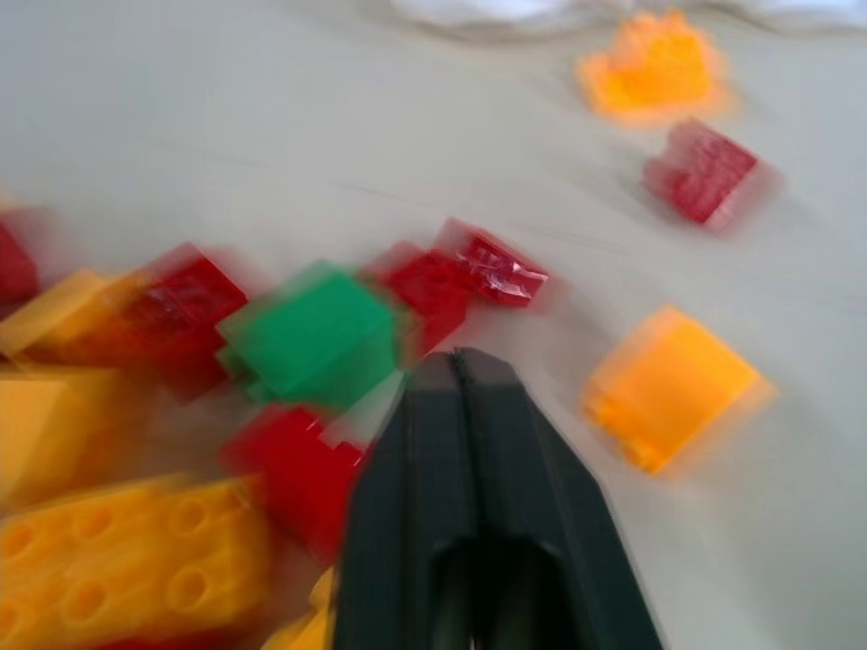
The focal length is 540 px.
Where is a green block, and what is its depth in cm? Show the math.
Position in the image: (317, 344)
Endpoints: (248, 388), (383, 303)
Span in the image = √((383 − 248)² + (388 − 303)²) = 160 px
True span ≈ 4.3 cm
Distance = focal length × true span / span in the image = 540 × 4.3 / 160 = 14.5 cm
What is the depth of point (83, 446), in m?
0.141
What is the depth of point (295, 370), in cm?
13.8
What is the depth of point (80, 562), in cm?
11.0
